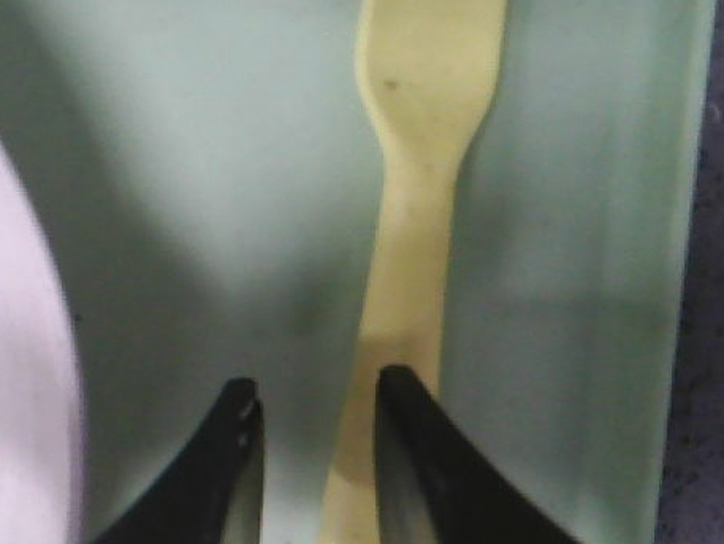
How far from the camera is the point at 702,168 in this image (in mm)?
147

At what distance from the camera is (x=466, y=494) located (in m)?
0.082

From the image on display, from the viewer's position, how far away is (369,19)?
0.427 feet

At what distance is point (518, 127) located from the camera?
140 mm

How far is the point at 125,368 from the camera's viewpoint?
0.455 feet

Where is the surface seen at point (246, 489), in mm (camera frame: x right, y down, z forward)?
(-13, 25, 92)

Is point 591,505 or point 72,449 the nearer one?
point 72,449

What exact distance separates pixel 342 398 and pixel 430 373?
0.056 feet

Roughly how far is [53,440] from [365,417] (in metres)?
0.052

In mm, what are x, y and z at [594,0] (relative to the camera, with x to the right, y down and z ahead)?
(41, -48, 137)

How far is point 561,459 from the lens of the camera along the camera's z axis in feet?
0.487

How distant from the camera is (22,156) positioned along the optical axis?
0.131 meters

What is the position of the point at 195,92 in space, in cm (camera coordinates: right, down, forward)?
(-2.9, -3.1, 13.3)

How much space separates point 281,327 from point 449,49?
0.186 ft

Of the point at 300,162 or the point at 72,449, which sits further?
the point at 300,162

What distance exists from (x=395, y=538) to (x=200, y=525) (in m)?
0.036

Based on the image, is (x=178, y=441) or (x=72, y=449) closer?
(x=72, y=449)

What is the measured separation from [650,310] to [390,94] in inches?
2.28

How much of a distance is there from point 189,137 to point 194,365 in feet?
0.133

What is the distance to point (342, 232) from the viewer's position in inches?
5.47

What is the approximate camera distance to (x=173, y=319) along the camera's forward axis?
13.8 cm
